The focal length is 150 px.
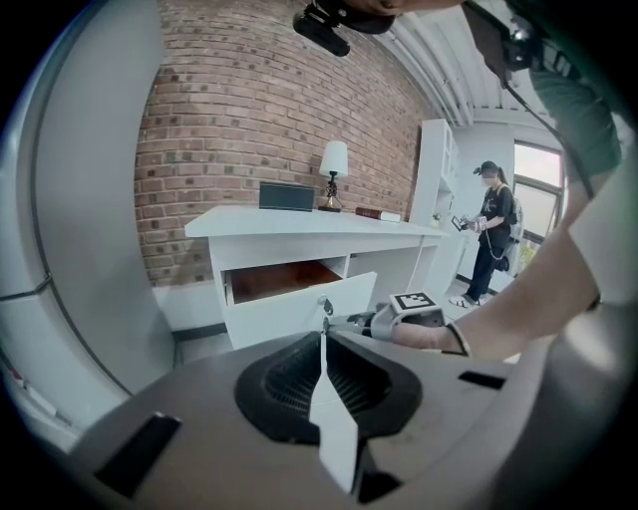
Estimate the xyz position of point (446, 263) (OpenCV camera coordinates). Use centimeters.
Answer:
(128.3, 7.8, 128.8)

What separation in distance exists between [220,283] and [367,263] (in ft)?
2.991

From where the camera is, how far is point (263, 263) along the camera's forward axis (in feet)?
0.917

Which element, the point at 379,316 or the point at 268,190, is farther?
the point at 268,190

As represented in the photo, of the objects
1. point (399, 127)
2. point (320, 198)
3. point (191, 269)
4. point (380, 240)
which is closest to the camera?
point (380, 240)

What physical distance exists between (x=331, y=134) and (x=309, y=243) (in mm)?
866

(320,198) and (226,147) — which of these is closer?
(226,147)

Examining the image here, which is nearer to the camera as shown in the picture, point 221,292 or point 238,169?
point 221,292

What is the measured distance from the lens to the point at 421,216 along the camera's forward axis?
4.588ft

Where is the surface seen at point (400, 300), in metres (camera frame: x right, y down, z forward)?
(0.121, 0.068, 0.210)

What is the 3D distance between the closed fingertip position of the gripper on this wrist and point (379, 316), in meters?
0.116

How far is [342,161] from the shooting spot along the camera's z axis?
27.78 inches

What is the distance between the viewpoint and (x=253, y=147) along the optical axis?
60.2cm

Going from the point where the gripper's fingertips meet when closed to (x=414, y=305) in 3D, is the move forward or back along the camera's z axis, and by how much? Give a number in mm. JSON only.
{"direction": "forward", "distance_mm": 78}

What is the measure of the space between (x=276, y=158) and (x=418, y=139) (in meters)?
1.660

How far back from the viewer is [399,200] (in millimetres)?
1401

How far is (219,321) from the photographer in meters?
0.770

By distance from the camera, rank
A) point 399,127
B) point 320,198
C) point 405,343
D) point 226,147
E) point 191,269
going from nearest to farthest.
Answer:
point 405,343
point 226,147
point 191,269
point 320,198
point 399,127

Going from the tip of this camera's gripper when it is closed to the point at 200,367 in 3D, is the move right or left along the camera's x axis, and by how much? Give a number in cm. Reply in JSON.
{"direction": "left", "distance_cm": 6.3}

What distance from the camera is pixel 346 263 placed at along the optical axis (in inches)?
15.91

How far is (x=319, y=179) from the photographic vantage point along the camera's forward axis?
859mm

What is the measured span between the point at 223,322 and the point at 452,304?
7.245ft

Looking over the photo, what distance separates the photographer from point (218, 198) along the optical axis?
604 millimetres

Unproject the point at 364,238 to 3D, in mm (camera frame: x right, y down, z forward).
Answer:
(124, -50, 422)

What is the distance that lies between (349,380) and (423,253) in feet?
3.468

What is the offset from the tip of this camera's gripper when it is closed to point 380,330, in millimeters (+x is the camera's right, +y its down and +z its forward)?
(71, 46, 71)

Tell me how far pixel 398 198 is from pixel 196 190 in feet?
5.306
